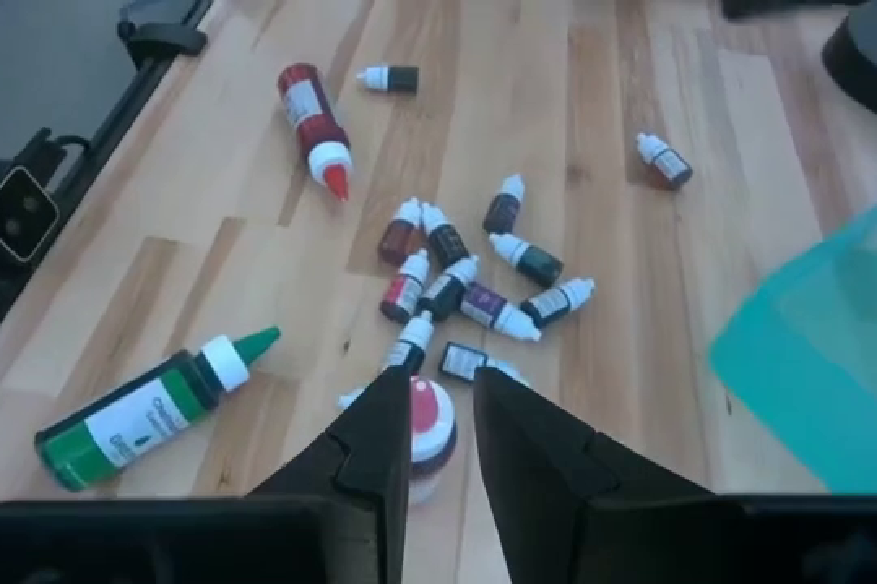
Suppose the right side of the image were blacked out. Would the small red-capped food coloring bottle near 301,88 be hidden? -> no
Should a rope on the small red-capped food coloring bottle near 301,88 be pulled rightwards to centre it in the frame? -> yes
